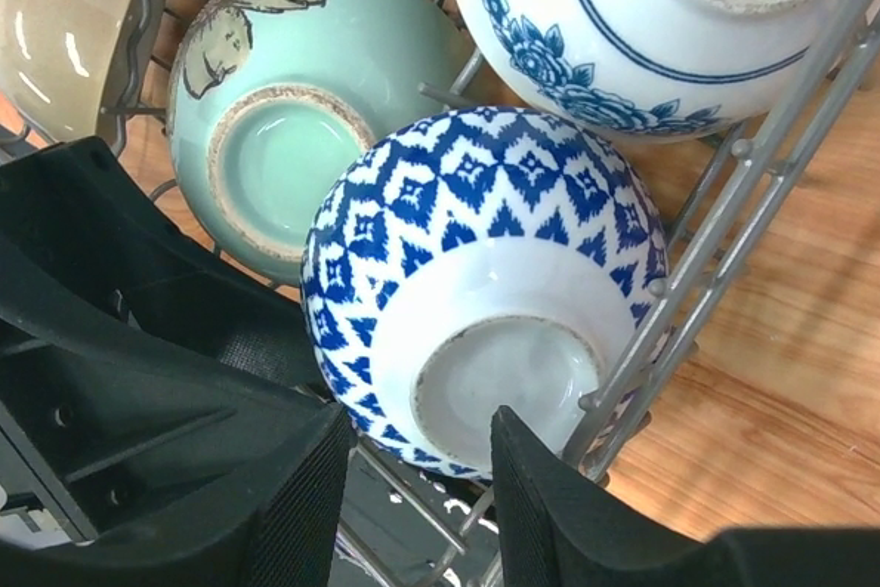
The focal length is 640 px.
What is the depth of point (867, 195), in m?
0.179
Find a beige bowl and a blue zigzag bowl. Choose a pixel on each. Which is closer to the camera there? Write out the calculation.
Beige bowl: at (51, 27), depth ≈ 27.2 cm
Blue zigzag bowl: at (487, 256), depth ≈ 14.9 cm
Comparison: 14.9 < 27.2
Closer to the camera: blue zigzag bowl
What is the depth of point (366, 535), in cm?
31.6
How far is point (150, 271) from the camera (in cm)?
21.4
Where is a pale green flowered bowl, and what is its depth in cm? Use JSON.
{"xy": [308, 56], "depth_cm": 18.1}
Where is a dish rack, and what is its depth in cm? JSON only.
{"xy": [760, 155], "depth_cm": 11.1}
